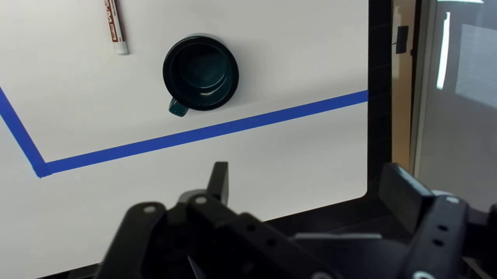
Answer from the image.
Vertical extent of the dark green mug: 9 cm.
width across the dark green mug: 10 cm.
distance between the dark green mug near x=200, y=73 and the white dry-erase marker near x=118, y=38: 13 cm.
